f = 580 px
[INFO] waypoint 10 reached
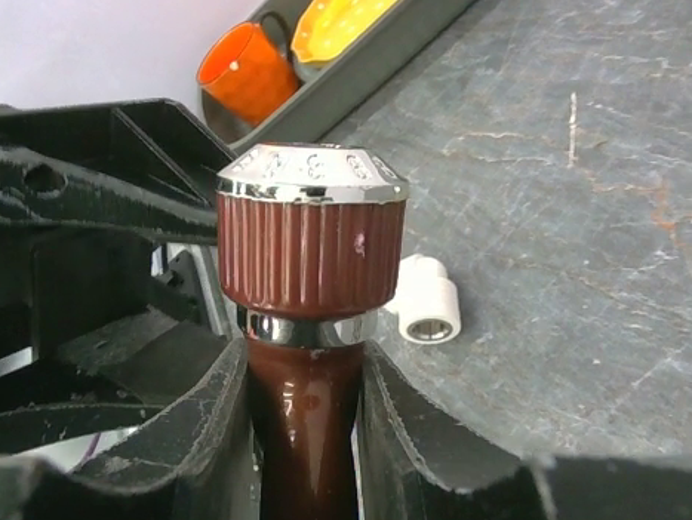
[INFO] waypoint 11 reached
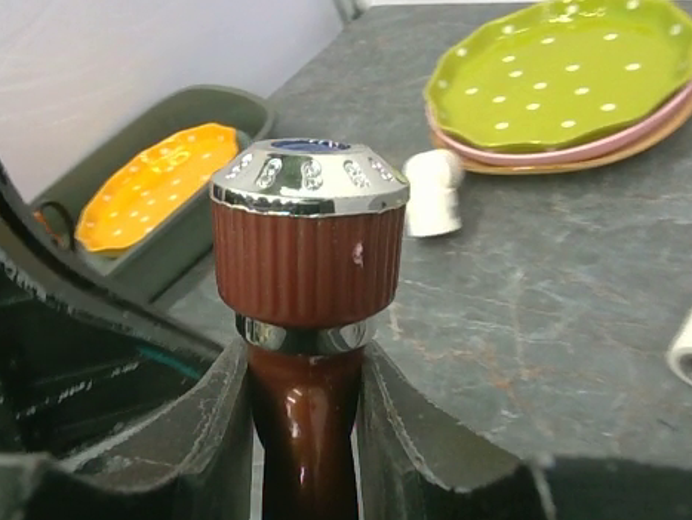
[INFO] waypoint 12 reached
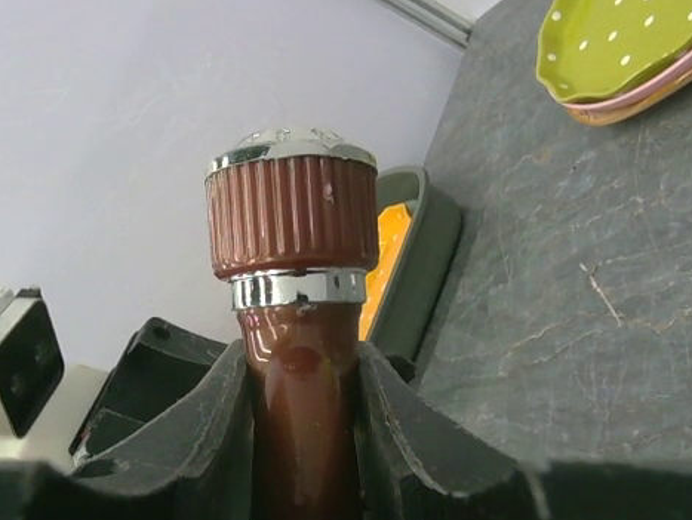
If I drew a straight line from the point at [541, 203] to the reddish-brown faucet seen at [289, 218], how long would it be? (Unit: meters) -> 0.426 m
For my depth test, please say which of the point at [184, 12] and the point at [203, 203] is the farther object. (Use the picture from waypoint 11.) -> the point at [184, 12]
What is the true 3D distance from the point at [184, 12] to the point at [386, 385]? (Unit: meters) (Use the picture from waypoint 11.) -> 0.711 m
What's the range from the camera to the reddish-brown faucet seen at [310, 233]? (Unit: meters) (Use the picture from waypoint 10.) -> 0.100 m
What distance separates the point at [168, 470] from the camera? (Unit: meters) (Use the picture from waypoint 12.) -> 0.070 m
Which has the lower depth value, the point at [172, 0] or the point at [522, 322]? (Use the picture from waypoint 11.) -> the point at [522, 322]
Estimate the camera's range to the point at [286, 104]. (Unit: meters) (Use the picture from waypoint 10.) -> 0.536 m
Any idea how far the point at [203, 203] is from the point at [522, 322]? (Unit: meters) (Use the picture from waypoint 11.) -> 0.288 m
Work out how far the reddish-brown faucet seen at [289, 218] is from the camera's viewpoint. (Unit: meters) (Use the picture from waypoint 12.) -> 0.105 m
